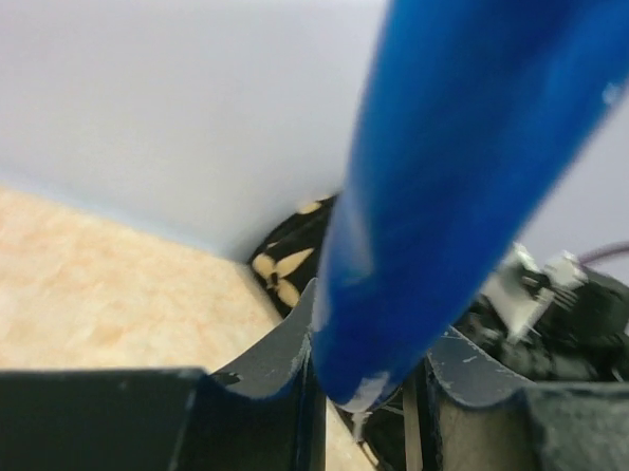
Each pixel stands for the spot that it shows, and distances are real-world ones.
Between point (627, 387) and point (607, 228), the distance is 37.5 inches.
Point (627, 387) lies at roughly 1.3 inches from the camera.
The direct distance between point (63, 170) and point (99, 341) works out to 11.8 inches.
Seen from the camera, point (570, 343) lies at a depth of 13.8 inches.
